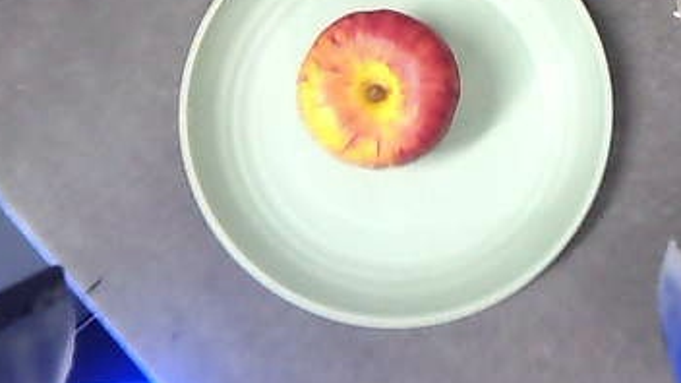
Operator: Would the apple slide through a gap that the plate @ (x=420, y=242) only barely fits through?
Robot: Yes.
Operator: If each were laid down on its own shelf, which would need the longer shelf, the plate @ (x=420, y=242) or the apple?
Robot: The plate.
